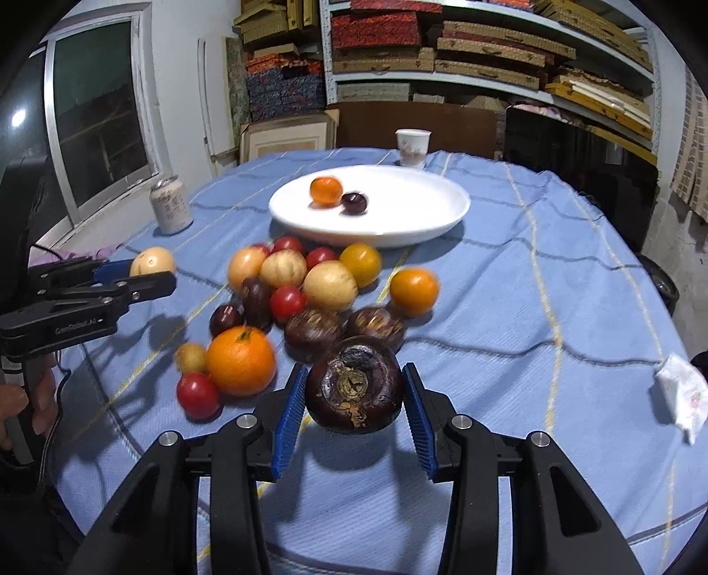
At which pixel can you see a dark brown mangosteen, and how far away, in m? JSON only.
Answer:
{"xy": [354, 382], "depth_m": 0.110}

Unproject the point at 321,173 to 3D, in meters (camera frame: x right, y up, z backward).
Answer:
(-0.056, 0.211, -0.409)

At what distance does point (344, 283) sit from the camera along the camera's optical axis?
7.92 inches

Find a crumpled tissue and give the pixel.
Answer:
(682, 398)

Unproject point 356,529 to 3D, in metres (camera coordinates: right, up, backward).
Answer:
(0.000, -0.111, -0.098)

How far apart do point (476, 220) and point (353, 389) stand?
1.064ft

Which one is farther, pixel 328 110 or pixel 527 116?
pixel 328 110

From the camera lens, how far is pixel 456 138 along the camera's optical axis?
1.113 m

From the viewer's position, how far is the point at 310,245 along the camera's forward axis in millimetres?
300

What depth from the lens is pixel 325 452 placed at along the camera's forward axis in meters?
0.135

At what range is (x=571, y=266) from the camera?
0.249m

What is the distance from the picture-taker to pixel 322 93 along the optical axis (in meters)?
1.224

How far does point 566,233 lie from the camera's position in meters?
0.308

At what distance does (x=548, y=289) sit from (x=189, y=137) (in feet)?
5.574

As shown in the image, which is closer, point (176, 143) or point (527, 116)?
point (527, 116)

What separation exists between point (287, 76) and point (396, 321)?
1811 mm

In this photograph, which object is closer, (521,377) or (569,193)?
(521,377)

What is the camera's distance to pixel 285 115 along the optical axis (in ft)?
4.481

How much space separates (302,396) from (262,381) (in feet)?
0.179
